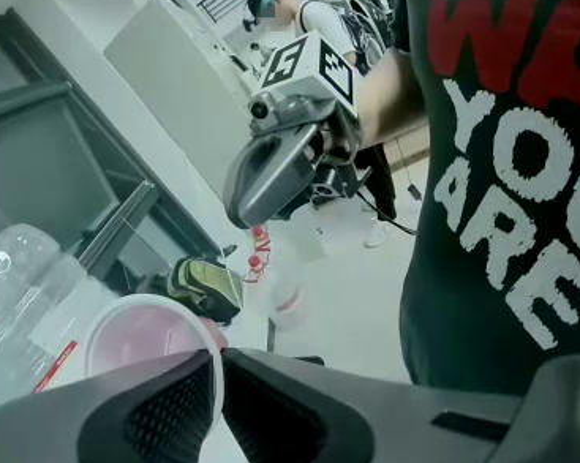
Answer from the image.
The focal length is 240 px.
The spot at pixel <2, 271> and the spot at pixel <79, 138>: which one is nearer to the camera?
The spot at pixel <2, 271> is the nearer one.
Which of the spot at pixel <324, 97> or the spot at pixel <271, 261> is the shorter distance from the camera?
The spot at pixel <324, 97>, I think.
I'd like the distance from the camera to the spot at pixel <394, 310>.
The camera is 1254 mm from the spot at pixel <394, 310>.
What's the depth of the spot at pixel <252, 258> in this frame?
Depth: 1241 mm.
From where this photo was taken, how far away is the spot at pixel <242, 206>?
Close to 180 mm.
